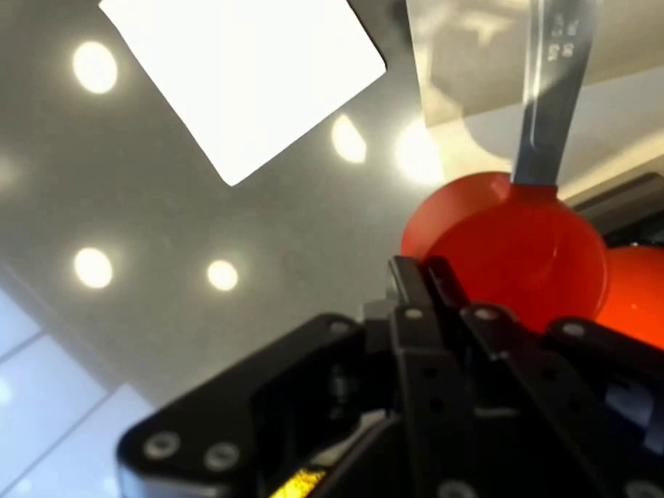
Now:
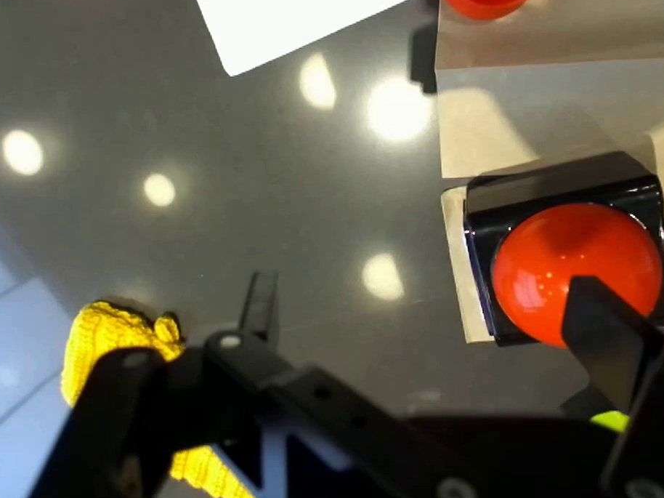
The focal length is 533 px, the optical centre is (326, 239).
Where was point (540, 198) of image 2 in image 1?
hidden
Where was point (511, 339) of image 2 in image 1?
hidden
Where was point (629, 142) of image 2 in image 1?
[658, 161]
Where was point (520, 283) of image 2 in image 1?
hidden
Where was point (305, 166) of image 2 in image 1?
[321, 251]
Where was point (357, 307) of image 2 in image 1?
hidden
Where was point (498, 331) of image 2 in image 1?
hidden
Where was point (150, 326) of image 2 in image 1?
hidden
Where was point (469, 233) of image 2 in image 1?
hidden
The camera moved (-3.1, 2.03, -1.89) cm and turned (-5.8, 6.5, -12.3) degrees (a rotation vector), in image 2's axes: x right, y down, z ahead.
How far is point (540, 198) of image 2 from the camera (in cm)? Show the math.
Same point in image 1: hidden, so can't triangulate
Depth ~ 31.8 cm
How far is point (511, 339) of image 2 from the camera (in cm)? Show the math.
Same point in image 1: hidden, so can't triangulate
Depth ~ 35.1 cm
